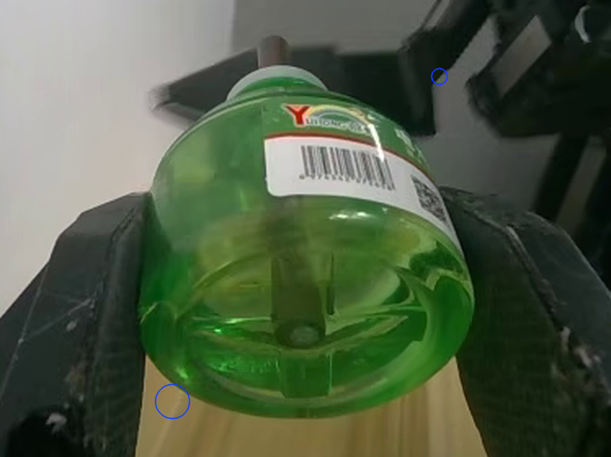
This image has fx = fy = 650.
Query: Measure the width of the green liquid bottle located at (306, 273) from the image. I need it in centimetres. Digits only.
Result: 4.0
